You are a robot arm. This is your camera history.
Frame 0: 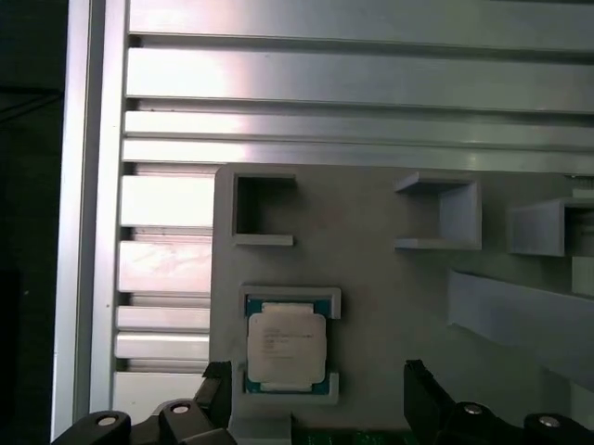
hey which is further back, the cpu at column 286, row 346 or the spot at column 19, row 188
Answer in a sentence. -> Seen from the camera, of the cpu at column 286, row 346 and the spot at column 19, row 188 the further one is the spot at column 19, row 188.
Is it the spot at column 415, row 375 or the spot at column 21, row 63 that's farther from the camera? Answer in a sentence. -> Between the spot at column 415, row 375 and the spot at column 21, row 63, the one lying at greater depth is the spot at column 21, row 63.
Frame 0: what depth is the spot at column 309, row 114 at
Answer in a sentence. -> Along the camera's viewing axis, the spot at column 309, row 114 is 22.9cm out.
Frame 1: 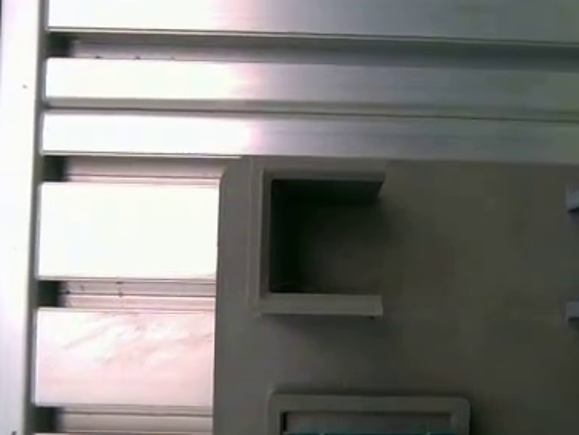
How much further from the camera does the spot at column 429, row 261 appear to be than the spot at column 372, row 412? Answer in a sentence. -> From the camera, the spot at column 429, row 261 is more distant than the spot at column 372, row 412 by 2.6cm.
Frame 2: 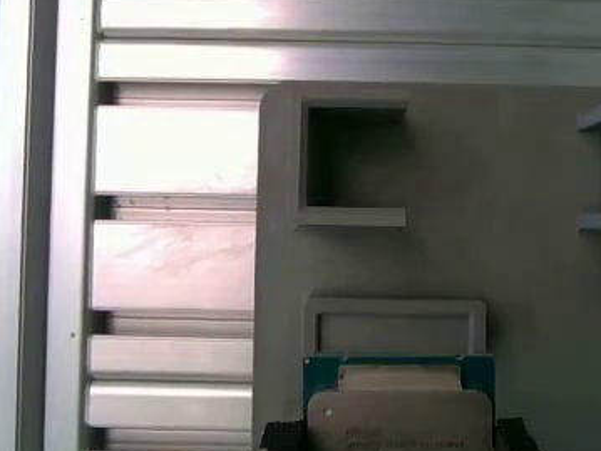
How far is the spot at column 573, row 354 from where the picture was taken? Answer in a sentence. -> In this image, the depth of the spot at column 573, row 354 is roughly 21.8cm.
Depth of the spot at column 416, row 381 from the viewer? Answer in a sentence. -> The estimated depth of the spot at column 416, row 381 from the camera is 15.5cm.
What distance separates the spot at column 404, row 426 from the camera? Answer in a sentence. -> From where the picture was taken, the spot at column 404, row 426 is about 15.2cm away.
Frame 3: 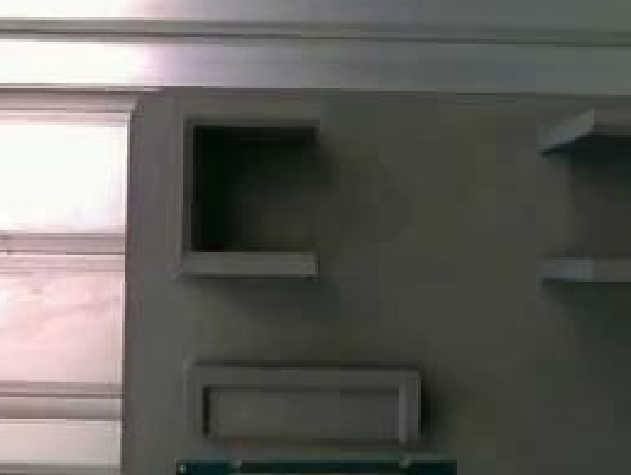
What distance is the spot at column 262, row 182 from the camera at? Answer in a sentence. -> The picture puts the spot at column 262, row 182 at a depth of 25.4cm.
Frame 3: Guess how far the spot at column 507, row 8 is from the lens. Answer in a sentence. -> The camera depth at the spot at column 507, row 8 is 26.6cm.
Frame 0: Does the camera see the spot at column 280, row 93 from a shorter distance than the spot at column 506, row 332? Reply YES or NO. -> NO
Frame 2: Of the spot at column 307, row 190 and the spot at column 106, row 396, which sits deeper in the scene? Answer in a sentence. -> For the spot at column 307, row 190 versus the spot at column 106, row 396, the deeper object is the spot at column 106, row 396.
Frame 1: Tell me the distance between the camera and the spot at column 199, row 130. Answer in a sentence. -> From where the picture was taken, the spot at column 199, row 130 is about 20.1cm away.
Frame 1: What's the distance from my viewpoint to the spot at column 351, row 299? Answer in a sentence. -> The spot at column 351, row 299 is at a depth of 14.5cm.
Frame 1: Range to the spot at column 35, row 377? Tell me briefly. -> The depth of the spot at column 35, row 377 is 19.4cm.
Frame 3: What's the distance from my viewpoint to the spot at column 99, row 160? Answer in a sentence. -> The range from the camera to the spot at column 99, row 160 is 25.8cm.
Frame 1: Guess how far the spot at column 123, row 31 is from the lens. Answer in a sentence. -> The spot at column 123, row 31 is at a depth of 20.6cm.
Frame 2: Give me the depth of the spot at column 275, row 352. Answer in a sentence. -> From the lens, the spot at column 275, row 352 is about 22.6cm away.
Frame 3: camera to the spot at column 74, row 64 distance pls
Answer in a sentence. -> From the lens, the spot at column 74, row 64 is about 25.8cm away.
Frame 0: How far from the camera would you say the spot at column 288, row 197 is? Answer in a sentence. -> From where the picture was taken, the spot at column 288, row 197 is about 22.0cm away.
